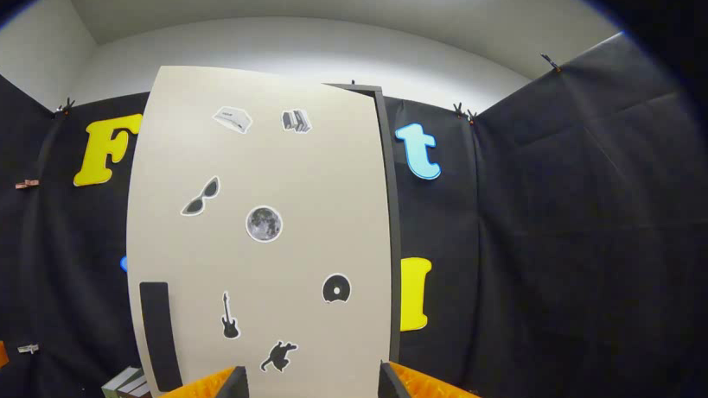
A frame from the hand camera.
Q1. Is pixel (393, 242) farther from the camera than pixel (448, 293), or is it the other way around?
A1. pixel (448, 293)

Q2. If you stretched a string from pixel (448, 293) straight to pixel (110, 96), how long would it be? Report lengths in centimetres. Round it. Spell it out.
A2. one hundred seventy-three centimetres

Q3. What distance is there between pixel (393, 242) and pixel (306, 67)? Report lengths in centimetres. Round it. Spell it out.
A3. one hundred fifteen centimetres

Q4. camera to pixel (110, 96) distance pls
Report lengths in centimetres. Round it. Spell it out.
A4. seventy-six centimetres

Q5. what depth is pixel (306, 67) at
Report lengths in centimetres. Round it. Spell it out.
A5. one hundred twenty centimetres

